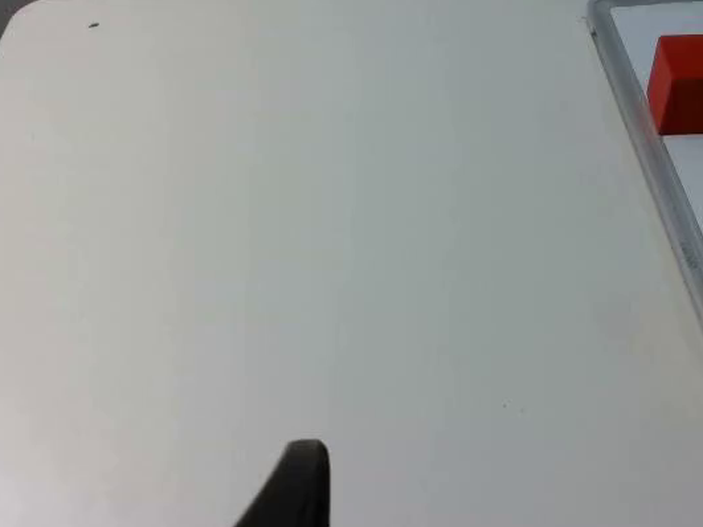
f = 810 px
> For this image, determine the depth of the point at x=224, y=399. Give it in m.
about 0.456 m
> Where in the image do you see a red cube, and how far from the camera (in m)? Answer "can't see it" if you can't see it.
x=695, y=82, 0.540 m
> Estimate the distance from the camera to the point at x=321, y=48. Give it in m.
about 0.678 m
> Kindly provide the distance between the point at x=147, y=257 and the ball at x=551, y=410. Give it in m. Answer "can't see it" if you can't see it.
can't see it
